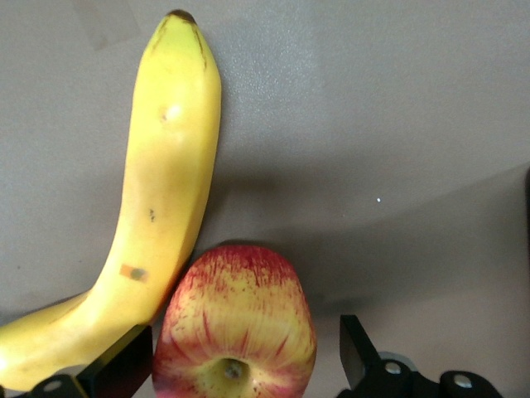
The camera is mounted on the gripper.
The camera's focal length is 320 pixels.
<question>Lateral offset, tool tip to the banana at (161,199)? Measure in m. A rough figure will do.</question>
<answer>Close to 0.03 meters to the left.</answer>
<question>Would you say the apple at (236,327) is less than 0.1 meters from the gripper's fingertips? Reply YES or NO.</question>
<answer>YES.</answer>
